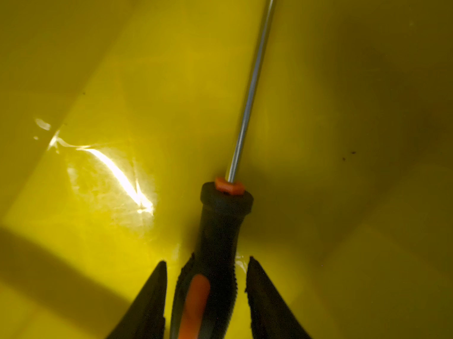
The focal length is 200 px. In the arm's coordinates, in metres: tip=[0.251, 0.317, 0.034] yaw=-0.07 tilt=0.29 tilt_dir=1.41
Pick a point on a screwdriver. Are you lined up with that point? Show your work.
Screwdriver: pixel (205, 291)
Where the gripper would land: (207, 272)
Error right in the picture ≈ -0.001 m
Error up in the picture ≈ -0.003 m
Picture right, in the arm's axes = (cos(yaw), sin(yaw)) = (cos(-0.07), sin(-0.07)) = (0.998, -0.070)
Picture up, in the arm's axes = (-sin(yaw), cos(yaw)) = (0.070, 0.998)
Move = error right × picture right + error up × picture up = -0.001 × (0.998, -0.070) + (-0.003) × (0.070, 0.998) = (-0.001, -0.003) m
Goal = tip + move = (0.251, 0.317) + (-0.001, -0.003) = (0.250, 0.314) m
Length of the move = √((-0.001)² + (-0.003)²) = 0.003 m
Lined up (within 0.02 m)? 0.003 < 0.02, so yes
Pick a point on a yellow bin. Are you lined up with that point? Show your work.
Yellow bin: pixel (90, 84)
Where the gripper would land: (207, 272)
Error right in the picture ≈ -0.054 m
Error up in the picture ≈ 0.081 m
Picture right, in the arm's axes = (cos(yaw), sin(yaw)) = (cos(-0.07), sin(-0.07)) = (0.998, -0.070)
Picture up, in the arm's axes = (-sin(yaw), cos(yaw)) = (0.070, 0.998)
Move = error right × picture right + error up × picture up = -0.054 × (0.998, -0.070) + 0.081 × (0.070, 0.998) = (-0.048, 0.085) m
Goal = tip + move = (0.251, 0.317) + (-0.048, 0.085) = (0.203, 0.402) m
Length of the move = √((-0.048)² + 0.085²) = 0.098 m
Lined up (within 0.02 m)? 0.098 ≥ 0.02, so no
